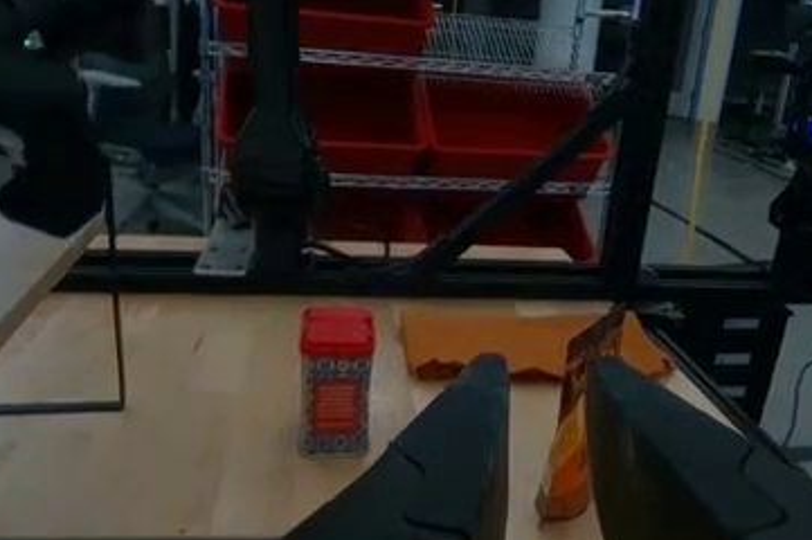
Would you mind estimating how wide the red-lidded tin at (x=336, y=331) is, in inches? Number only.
1.6
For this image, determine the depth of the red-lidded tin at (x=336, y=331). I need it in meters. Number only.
0.461
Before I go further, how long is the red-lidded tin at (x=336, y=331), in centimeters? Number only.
9.6
